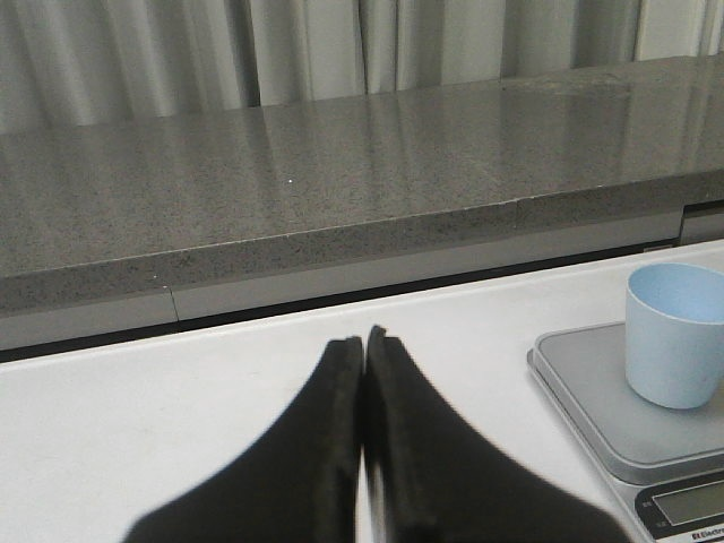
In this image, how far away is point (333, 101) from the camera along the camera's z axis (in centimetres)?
111.4

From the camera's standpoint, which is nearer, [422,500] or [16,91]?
[422,500]

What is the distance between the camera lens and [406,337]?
545mm

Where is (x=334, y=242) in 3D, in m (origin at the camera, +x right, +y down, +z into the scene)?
(-0.030, -0.004, 0.573)

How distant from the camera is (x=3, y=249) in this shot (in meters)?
0.578

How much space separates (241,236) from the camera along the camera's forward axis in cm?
56.3

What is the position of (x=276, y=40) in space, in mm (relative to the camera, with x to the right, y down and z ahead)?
(-169, -403, 1090)

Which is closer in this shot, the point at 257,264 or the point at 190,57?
the point at 257,264

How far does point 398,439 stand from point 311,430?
0.012m

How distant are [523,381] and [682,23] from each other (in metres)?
1.084

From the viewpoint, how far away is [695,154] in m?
0.678

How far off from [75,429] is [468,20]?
1.035 metres

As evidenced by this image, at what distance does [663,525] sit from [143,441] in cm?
37.1

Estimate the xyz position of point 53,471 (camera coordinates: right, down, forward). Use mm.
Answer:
(-236, 171, 426)

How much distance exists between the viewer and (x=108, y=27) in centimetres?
102.5

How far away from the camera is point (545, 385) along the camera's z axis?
445mm

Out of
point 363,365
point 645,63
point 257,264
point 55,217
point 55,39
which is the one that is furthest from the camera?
point 645,63

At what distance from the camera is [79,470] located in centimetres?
42.5

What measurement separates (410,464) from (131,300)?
54.7 cm

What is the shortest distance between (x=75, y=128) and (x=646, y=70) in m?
1.135

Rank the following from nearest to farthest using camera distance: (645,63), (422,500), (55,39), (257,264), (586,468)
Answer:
(422,500)
(586,468)
(257,264)
(55,39)
(645,63)

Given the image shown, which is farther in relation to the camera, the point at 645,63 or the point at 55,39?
the point at 645,63

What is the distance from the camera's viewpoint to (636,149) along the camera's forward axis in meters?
0.707
